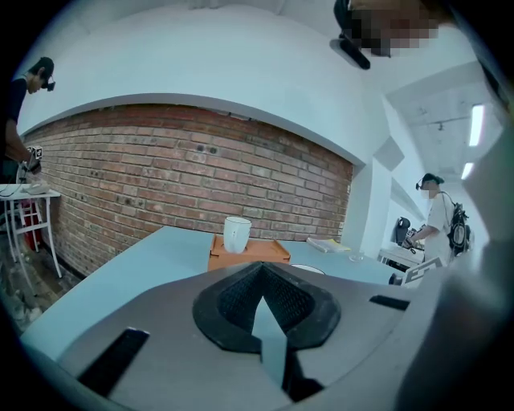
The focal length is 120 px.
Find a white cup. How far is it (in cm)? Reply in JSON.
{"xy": [237, 235], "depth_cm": 30.9}
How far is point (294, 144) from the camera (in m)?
0.704
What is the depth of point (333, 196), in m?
0.821
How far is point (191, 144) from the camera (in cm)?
55.8
